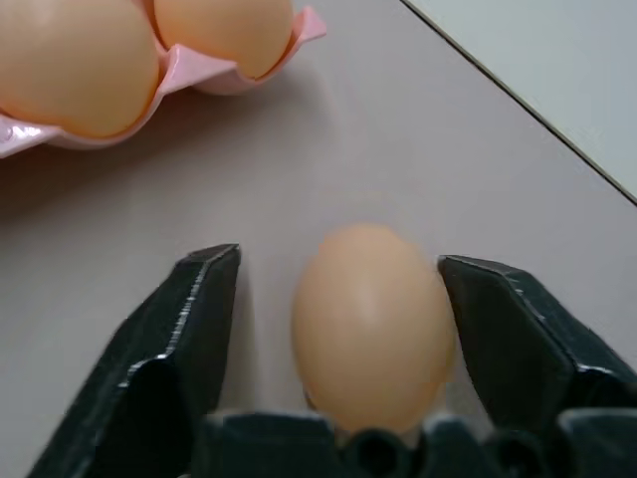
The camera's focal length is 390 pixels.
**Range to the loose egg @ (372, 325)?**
Around 0.077 meters.

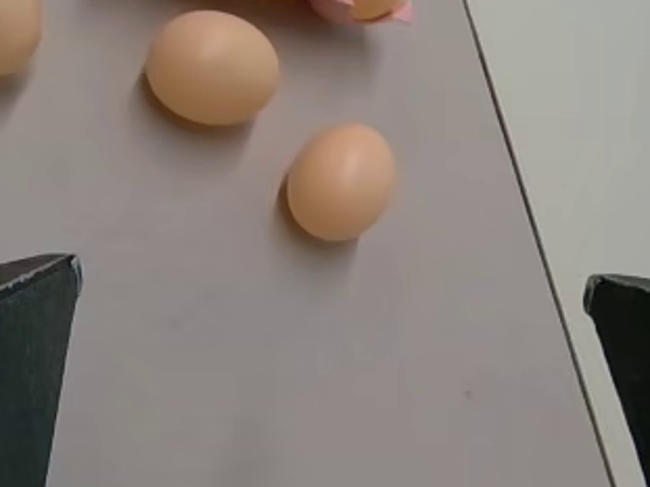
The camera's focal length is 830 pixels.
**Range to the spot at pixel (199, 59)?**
Around 0.274 meters.

